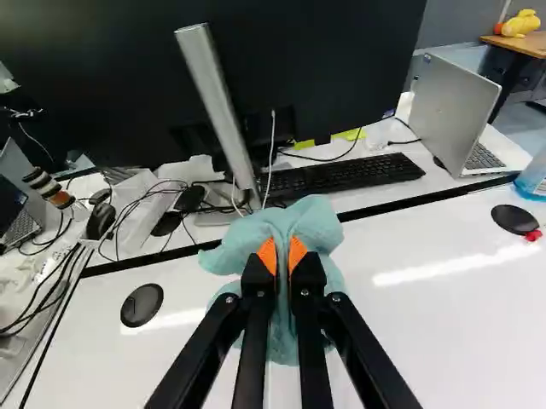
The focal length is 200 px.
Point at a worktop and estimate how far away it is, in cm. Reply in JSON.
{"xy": [426, 316], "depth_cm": 33.6}
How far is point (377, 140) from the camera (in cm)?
62.3
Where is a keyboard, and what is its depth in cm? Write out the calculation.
Pixel: (345, 176)
Opposite edges: (271, 187), (414, 164)
Size in pixels = sqrt((414 - 271)^2 + (187 - 164)^2) = 145 px
Actual size ≈ 39.8 cm
Distance from the camera = focal length * actual size / size in pixels = 200 * 39.8 / 145 = 54.9 cm
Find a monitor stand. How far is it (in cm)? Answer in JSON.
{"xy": [217, 102], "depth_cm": 31.7}
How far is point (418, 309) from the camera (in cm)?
34.5
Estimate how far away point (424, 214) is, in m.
0.475
